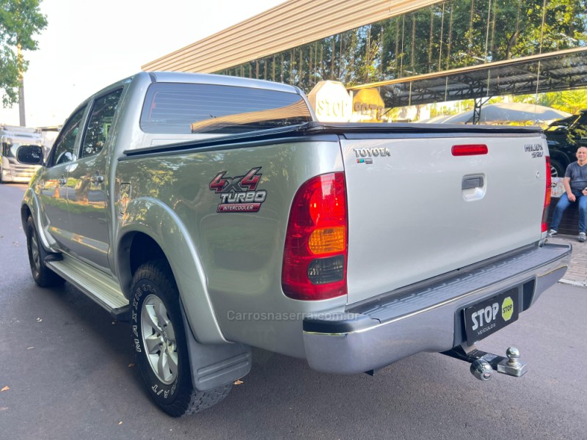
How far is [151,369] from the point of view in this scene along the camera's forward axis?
9.26ft

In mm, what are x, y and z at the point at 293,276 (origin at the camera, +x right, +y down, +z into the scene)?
(-1, 231, 1923)

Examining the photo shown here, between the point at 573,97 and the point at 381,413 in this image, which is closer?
the point at 381,413

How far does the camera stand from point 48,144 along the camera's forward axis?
77.3 ft

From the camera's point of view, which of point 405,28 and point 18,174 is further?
point 18,174

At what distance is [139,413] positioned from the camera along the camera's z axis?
110 inches

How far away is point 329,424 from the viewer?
104 inches

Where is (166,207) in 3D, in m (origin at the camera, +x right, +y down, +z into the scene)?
(-0.68, -0.07, 2.53)

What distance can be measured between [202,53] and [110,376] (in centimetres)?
1840

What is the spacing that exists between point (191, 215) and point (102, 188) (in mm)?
1328

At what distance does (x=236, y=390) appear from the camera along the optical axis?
9.96ft

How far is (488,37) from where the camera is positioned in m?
9.29

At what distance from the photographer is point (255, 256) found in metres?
2.03

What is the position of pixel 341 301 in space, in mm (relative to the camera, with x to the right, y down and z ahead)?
(202, 344, 1988)

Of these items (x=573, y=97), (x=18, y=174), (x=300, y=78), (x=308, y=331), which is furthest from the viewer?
(x=18, y=174)

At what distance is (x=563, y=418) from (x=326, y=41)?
41.1ft

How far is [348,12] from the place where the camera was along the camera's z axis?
41.0 ft

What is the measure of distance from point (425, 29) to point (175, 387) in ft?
32.9

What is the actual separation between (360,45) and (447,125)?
35.6 feet

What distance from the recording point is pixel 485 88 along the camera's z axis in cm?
952

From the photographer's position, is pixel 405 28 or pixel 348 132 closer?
pixel 348 132

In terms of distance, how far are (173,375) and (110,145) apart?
1.64 meters

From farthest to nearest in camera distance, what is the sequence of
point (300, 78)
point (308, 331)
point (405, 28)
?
1. point (300, 78)
2. point (405, 28)
3. point (308, 331)
